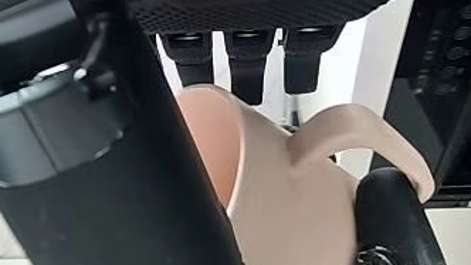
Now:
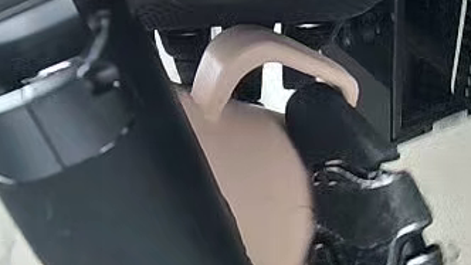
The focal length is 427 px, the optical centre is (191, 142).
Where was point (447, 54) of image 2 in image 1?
out of view
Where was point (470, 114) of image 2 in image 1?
out of view
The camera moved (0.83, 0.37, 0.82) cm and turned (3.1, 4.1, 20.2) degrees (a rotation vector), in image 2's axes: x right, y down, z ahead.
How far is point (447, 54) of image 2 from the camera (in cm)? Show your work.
In image 1: out of view, so can't triangulate
Depth by eye ≈ 56.0 cm
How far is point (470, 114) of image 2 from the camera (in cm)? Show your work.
In image 1: out of view, so can't triangulate
Depth by eye ≈ 64.4 cm
